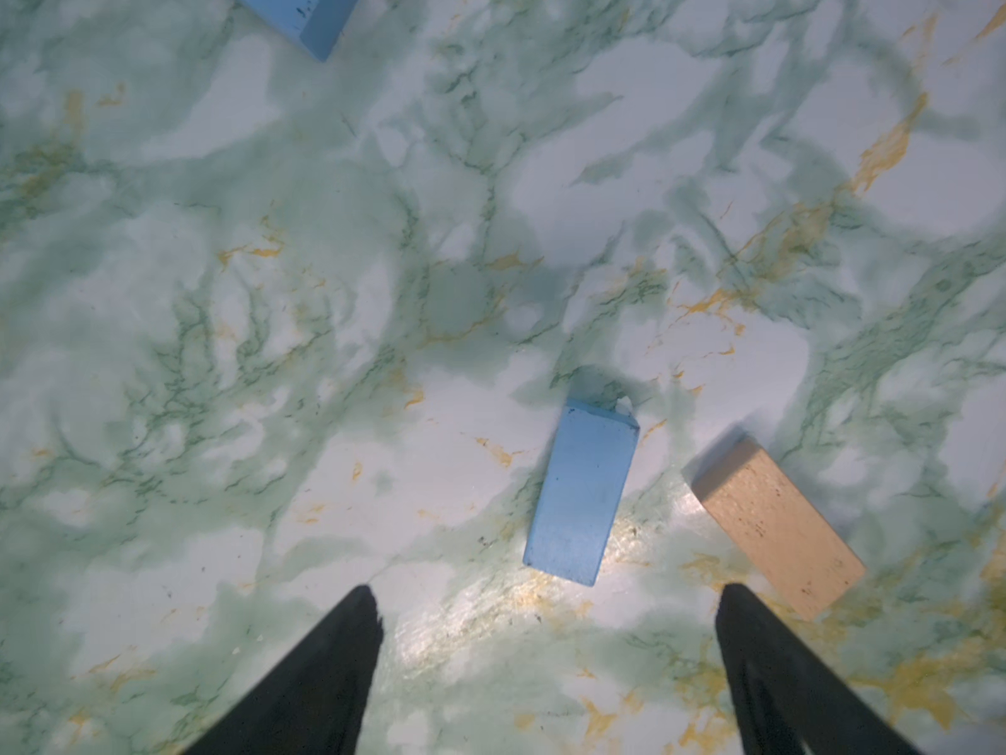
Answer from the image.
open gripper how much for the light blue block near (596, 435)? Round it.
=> Approximately 3 cm.
